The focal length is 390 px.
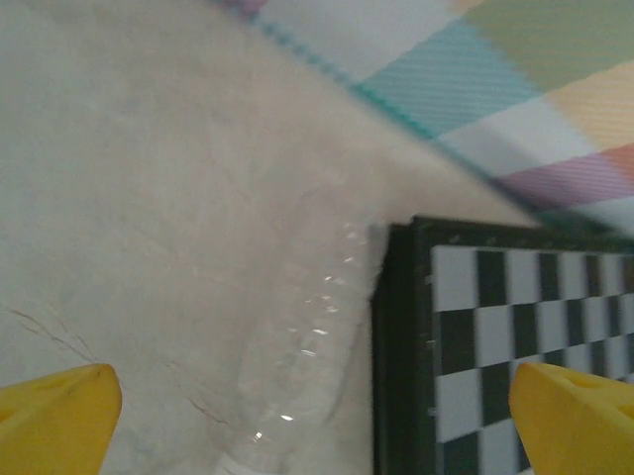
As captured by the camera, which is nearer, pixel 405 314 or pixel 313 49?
pixel 405 314

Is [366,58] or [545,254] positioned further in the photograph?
[545,254]

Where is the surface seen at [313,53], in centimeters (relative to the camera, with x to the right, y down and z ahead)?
(0.1, -12.6, 26.3)

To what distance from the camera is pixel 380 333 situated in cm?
25.8

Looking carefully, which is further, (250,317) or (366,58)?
(366,58)

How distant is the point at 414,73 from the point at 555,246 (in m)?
0.190

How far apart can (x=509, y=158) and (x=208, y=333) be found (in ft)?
0.942

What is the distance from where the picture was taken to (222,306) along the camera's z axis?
0.210 meters

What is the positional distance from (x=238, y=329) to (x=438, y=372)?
4.93 inches

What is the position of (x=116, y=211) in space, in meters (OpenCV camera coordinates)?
(-0.093, -0.013, 0.185)

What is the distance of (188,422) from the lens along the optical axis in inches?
7.70

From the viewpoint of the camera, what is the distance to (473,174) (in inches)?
13.92

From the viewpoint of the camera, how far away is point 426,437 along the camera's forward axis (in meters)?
0.229

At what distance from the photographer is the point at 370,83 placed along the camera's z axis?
0.284 m

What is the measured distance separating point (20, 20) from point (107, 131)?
56 millimetres

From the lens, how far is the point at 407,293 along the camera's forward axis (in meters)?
0.240

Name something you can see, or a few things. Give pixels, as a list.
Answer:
- clear bottle [302, 371]

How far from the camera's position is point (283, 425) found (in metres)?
0.224
